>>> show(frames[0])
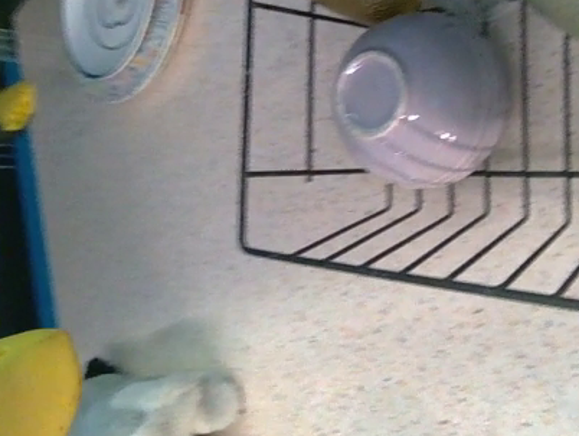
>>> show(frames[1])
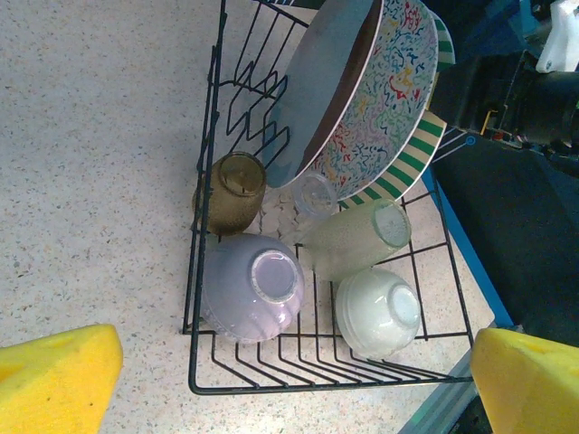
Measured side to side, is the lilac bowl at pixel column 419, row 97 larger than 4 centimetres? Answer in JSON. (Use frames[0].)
{"value": true}
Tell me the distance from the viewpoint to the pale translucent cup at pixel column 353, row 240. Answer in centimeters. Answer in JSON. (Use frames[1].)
{"value_cm": 39.3}
